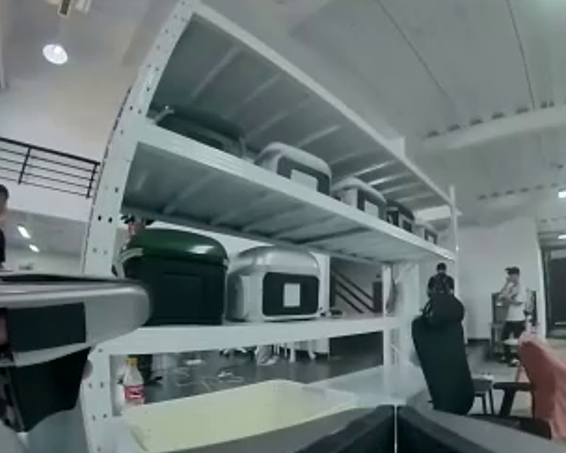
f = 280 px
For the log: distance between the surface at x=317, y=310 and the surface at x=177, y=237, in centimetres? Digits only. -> 54.0
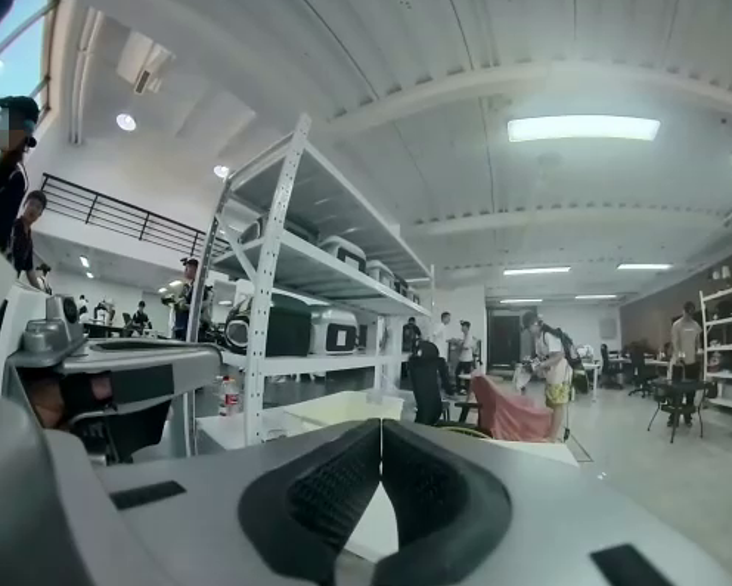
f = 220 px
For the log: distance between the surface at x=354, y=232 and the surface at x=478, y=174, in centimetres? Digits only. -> 160.6
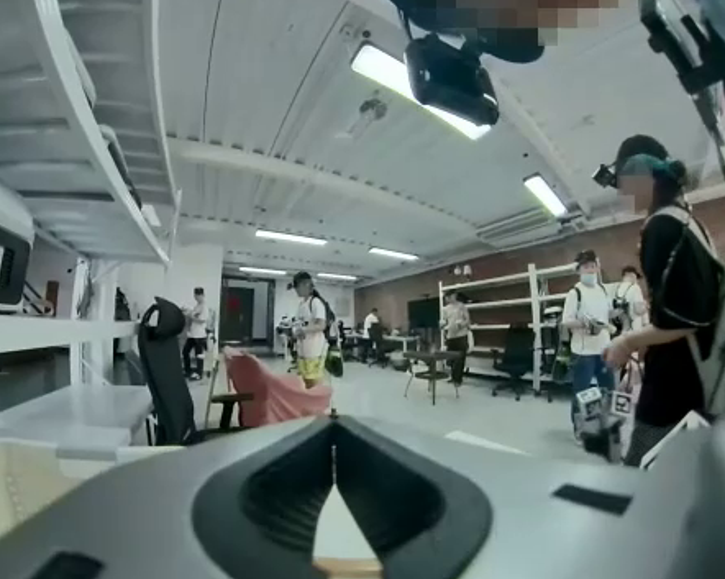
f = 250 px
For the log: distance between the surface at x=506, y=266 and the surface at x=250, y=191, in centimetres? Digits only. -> 460.0
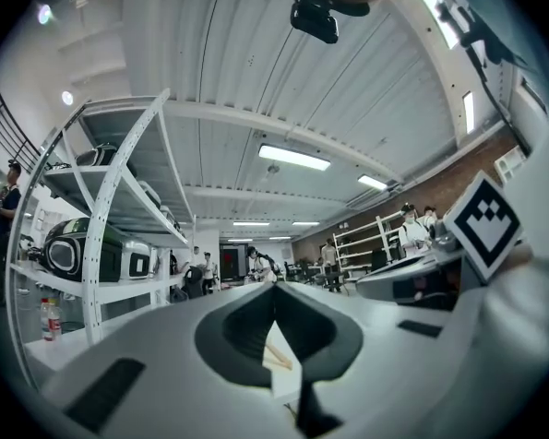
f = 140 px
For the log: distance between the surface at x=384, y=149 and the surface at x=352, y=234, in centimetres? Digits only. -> 332.5
